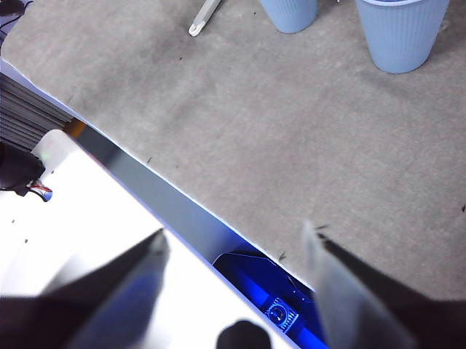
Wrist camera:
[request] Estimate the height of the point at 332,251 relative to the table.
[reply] 22.0 centimeters
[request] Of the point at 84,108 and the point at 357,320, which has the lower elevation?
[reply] the point at 84,108
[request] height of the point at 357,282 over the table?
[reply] 23.2 centimeters
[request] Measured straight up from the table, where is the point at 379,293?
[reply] 23.6 centimeters
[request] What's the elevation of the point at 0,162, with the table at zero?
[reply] 5.9 centimeters
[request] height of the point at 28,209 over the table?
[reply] 0.0 centimeters
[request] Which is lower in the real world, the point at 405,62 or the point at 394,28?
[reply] the point at 405,62
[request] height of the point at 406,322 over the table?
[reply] 24.8 centimeters
